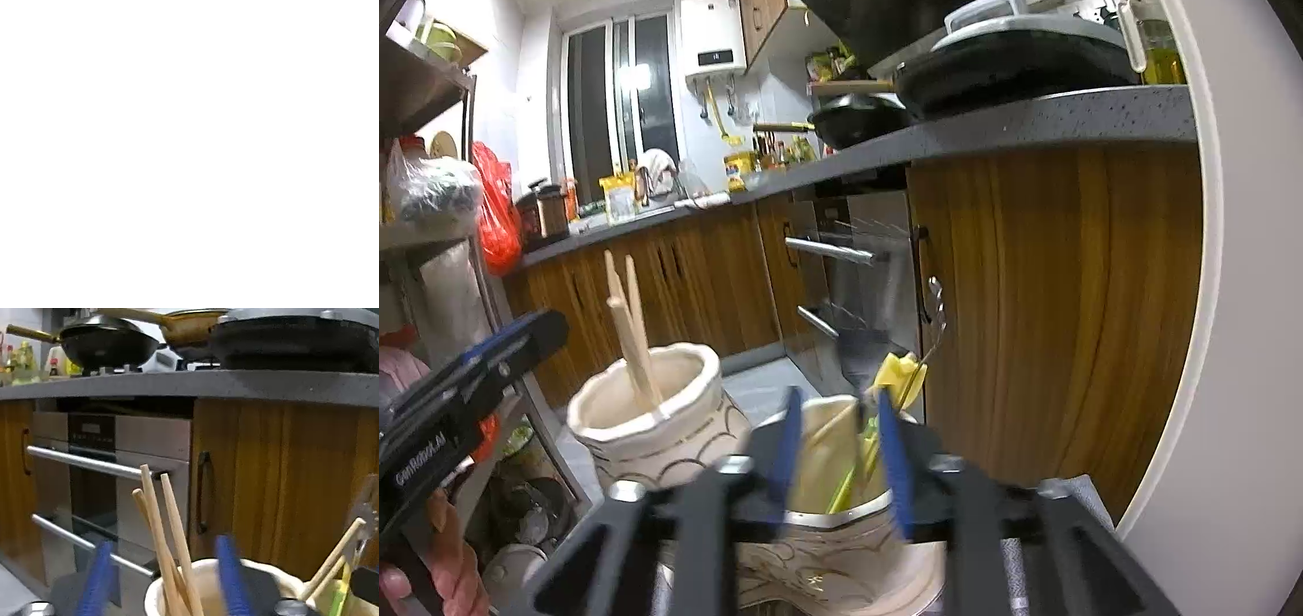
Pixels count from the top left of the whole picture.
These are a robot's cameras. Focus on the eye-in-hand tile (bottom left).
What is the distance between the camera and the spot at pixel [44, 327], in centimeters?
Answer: 166.4cm
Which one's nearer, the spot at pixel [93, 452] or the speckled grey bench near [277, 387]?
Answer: the speckled grey bench near [277, 387]
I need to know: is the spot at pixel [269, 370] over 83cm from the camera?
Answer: no
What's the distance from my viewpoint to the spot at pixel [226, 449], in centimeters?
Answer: 57.4cm
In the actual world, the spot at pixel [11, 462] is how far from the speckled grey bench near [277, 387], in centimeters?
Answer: 96.7cm
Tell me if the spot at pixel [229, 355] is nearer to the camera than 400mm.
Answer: no
